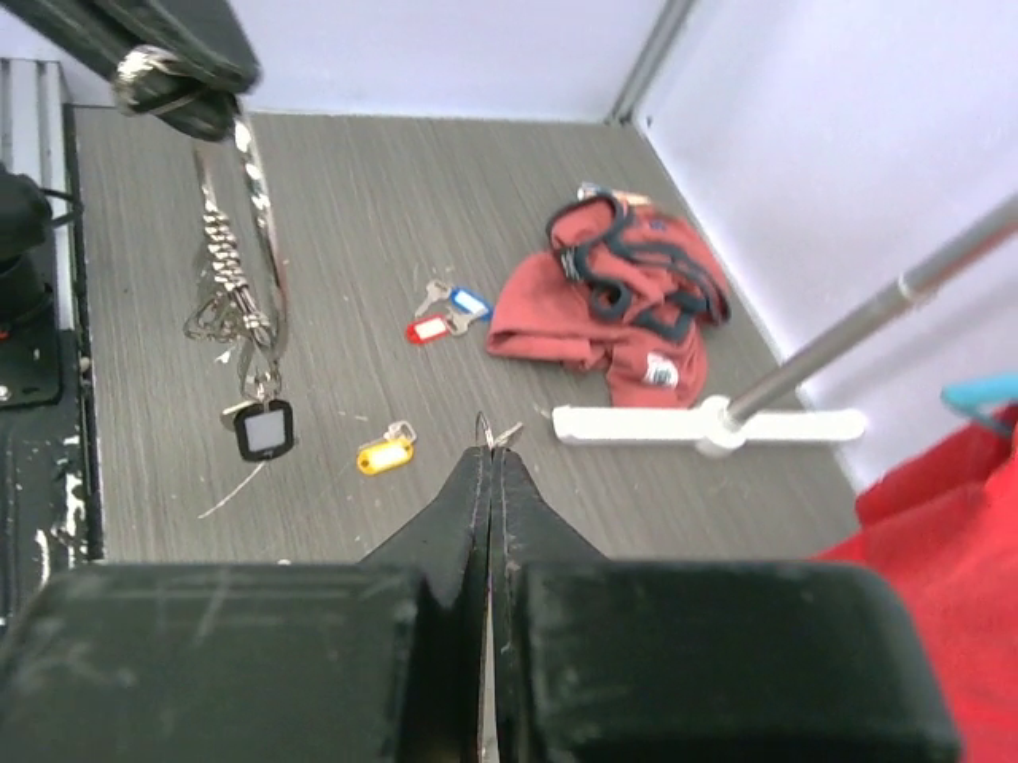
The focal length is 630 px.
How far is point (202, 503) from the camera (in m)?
0.471
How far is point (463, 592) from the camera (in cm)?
6.4
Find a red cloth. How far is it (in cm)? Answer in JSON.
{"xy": [939, 520], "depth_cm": 26.3}
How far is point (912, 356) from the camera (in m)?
0.636
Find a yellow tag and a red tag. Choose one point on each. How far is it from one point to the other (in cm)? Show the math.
Yellow tag: pixel (379, 457), depth ~ 52.8 cm
Red tag: pixel (433, 326), depth ~ 61.7 cm
Gap across the image ~ 12.4 cm
Depth gap = 61.7 - 52.8 = 8.9 cm
Straight-line distance = sqrt(gap across the image**2 + depth gap**2) = sqrt(12.4**2 + 8.9**2) = 15.3 cm
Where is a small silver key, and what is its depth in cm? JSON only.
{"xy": [436, 290], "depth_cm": 64.2}
